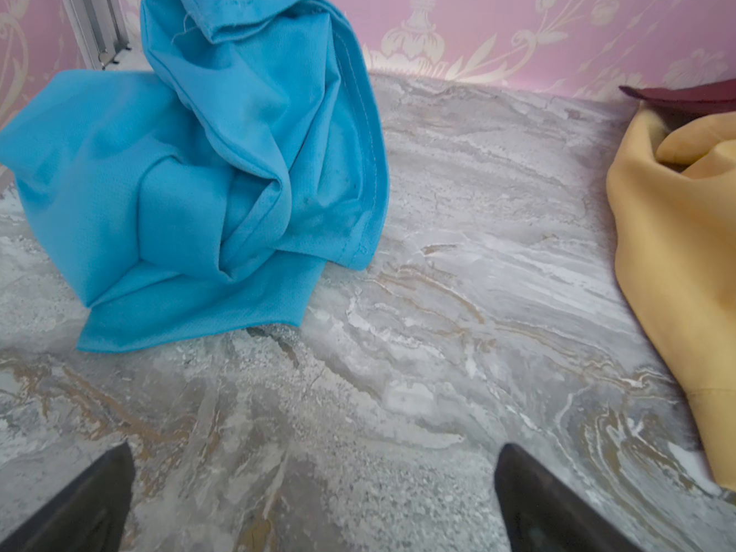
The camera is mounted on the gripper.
From the lens, the mustard-yellow cloth at column 735, row 271 is about 23 cm away.
The camera sees the spot at pixel column 491, row 164 at a depth of 30 cm.
Comparing how far the spot at pixel column 398, row 90 and the spot at pixel column 649, row 514 are from the camera, the farther is the spot at pixel column 398, row 90.
Measured from the camera, the spot at pixel column 448, row 419 is 18 cm away.
From the lens, the spot at pixel column 326, row 376 is about 18 cm away.
The spot at pixel column 36, row 186 has a depth from the camera of 19 cm.
The distance of the mustard-yellow cloth at column 735, row 271 from the spot at pixel column 326, row 376 is about 23 cm.
From the lens, the spot at pixel column 196, row 34 is about 18 cm away.
